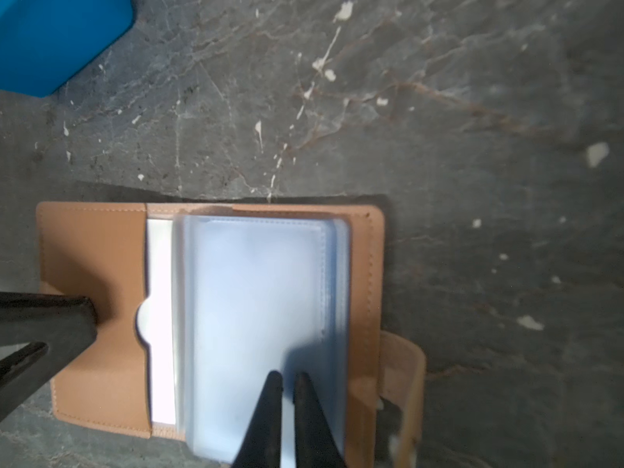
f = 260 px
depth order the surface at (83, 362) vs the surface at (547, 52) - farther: the surface at (83, 362)
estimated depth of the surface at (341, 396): 9 centimetres
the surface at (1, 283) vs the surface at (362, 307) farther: the surface at (1, 283)
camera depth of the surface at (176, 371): 11 centimetres
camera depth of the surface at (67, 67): 12 centimetres
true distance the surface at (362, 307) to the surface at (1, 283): 24 centimetres
